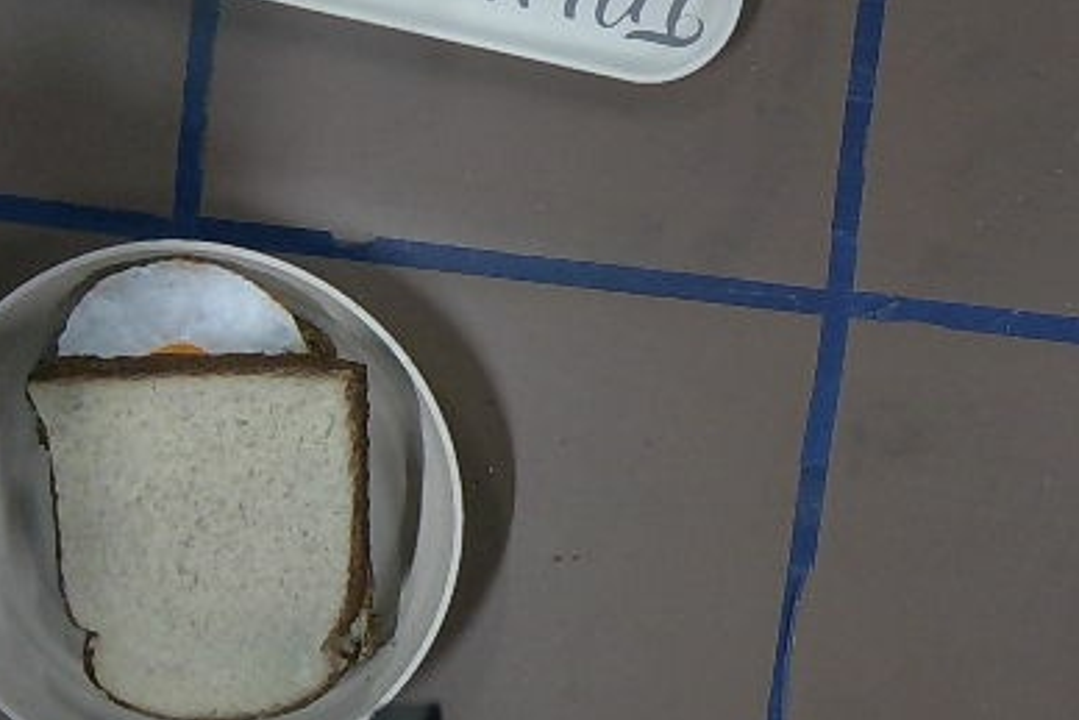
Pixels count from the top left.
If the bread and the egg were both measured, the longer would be the bread.
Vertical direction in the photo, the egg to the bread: down.
